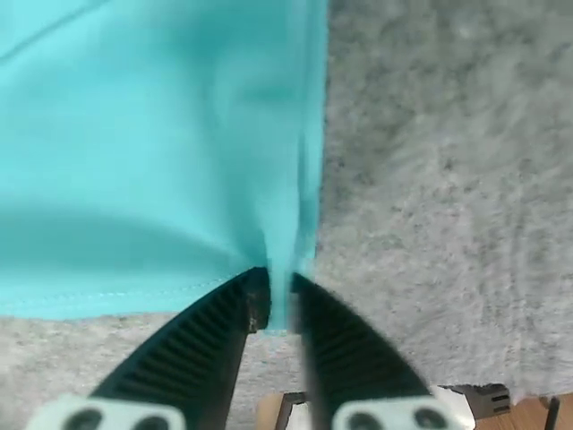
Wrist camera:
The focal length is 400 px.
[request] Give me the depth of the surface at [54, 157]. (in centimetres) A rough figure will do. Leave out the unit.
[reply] 10
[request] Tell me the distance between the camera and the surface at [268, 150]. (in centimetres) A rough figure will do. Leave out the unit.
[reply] 11
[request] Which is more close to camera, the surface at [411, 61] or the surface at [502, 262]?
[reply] surface at [411, 61]
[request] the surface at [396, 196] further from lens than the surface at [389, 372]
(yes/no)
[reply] Yes
